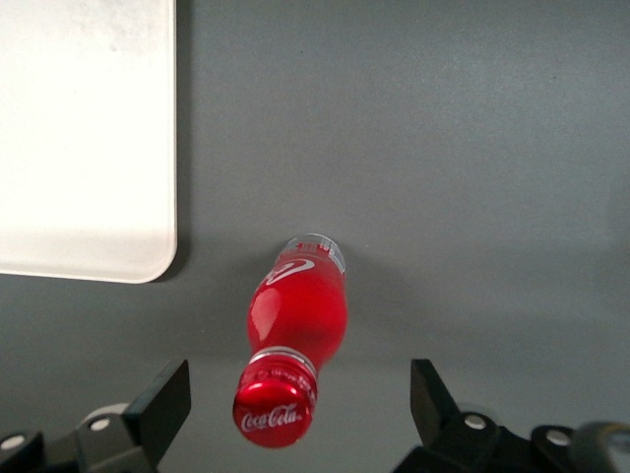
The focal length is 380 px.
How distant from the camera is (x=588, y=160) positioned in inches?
11.17

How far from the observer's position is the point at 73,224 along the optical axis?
0.984ft

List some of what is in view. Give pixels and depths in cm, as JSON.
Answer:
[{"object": "bottle", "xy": [292, 324], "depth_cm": 16.1}]

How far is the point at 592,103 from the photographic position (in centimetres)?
27.6

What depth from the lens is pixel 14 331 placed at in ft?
1.047

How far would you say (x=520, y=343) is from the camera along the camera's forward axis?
1.024ft

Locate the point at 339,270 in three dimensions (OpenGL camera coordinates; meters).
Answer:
(0.013, -0.022, -0.246)

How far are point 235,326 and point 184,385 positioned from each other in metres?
0.180

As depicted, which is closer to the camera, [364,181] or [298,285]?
[298,285]

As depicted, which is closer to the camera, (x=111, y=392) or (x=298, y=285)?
(x=298, y=285)

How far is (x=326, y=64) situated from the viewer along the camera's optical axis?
10.83 inches

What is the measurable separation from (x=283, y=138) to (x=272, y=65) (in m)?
0.052

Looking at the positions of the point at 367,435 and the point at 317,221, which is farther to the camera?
the point at 367,435

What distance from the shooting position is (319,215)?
29.6 cm

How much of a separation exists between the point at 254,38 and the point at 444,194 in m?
0.182

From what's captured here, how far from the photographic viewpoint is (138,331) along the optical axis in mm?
317

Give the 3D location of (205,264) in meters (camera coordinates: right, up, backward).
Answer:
(-0.092, -0.022, -0.305)

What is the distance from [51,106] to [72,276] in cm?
13.2
